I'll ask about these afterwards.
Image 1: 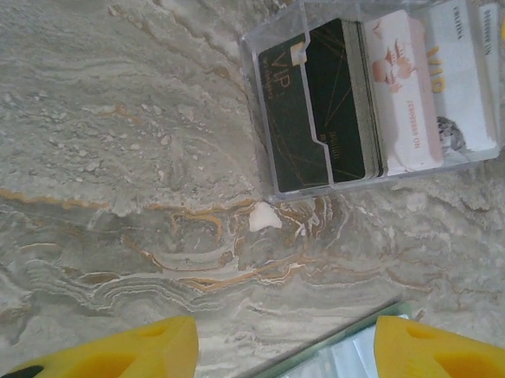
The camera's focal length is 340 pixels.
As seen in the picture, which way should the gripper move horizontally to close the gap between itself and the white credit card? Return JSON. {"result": "right"}
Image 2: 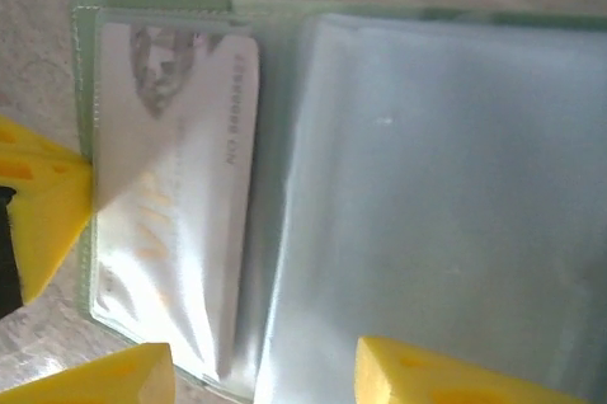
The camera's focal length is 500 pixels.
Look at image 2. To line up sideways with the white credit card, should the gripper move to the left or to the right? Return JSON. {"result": "left"}
